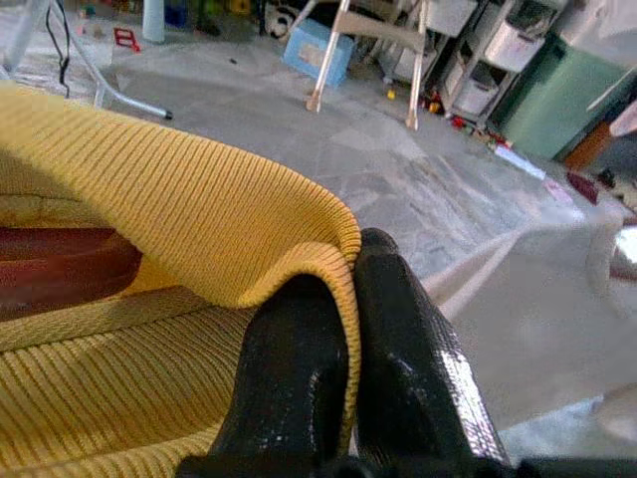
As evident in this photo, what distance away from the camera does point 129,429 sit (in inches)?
2.90

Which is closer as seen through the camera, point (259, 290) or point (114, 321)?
point (259, 290)

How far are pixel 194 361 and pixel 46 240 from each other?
0.05 m

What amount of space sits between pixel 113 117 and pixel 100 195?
0.046 feet

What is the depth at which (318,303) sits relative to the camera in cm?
6.3

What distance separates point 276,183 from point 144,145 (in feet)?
0.08

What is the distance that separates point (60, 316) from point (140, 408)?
28 millimetres

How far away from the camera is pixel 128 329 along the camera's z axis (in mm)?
87

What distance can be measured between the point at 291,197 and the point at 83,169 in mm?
35

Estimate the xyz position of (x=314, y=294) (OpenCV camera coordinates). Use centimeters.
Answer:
(-0.1, 1.0, 6.4)

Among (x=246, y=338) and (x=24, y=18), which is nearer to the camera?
(x=246, y=338)

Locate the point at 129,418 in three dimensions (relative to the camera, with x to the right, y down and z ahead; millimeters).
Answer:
(-35, 35, 75)

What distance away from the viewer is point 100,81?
3.368ft

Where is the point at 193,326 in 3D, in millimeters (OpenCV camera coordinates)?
(-28, 21, 91)

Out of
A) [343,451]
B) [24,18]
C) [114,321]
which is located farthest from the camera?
[24,18]

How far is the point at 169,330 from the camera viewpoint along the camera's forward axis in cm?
8.9

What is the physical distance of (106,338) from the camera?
84 millimetres

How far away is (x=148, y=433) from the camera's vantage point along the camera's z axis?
7.5 cm

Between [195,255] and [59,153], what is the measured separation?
1.02 inches

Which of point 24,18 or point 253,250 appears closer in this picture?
point 253,250

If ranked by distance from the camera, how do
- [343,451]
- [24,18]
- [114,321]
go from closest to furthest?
[343,451] < [114,321] < [24,18]

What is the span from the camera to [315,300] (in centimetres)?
6.3

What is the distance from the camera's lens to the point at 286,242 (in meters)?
0.08
